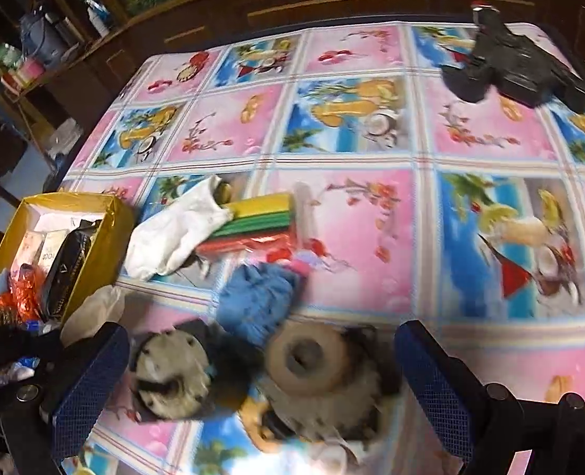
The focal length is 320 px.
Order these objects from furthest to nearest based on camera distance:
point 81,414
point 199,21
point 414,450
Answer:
point 199,21, point 414,450, point 81,414

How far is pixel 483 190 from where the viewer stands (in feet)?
0.781

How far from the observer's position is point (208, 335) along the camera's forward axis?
183 mm

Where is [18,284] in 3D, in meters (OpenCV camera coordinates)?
(-0.311, 0.057, 0.272)

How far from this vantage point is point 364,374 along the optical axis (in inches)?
5.86

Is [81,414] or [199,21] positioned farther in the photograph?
[199,21]

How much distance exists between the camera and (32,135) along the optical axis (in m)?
1.633

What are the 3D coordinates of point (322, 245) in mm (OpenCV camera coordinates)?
(24, 6, 254)

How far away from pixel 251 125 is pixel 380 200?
0.590 ft

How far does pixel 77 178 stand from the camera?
1.332 feet

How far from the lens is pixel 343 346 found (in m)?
0.125

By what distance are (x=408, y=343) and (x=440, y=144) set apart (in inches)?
9.13

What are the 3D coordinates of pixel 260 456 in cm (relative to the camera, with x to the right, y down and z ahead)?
(-1.8, 14.8, 18.4)

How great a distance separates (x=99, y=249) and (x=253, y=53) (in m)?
0.372

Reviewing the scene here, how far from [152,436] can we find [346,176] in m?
0.273

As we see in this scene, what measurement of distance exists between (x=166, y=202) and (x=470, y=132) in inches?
12.62

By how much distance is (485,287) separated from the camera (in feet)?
0.661

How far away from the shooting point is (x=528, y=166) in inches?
9.20

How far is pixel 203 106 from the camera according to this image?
409mm

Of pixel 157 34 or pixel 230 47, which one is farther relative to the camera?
pixel 157 34

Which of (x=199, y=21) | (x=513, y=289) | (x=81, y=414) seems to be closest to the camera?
(x=81, y=414)

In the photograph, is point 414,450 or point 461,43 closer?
point 414,450

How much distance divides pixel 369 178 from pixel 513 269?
144 mm
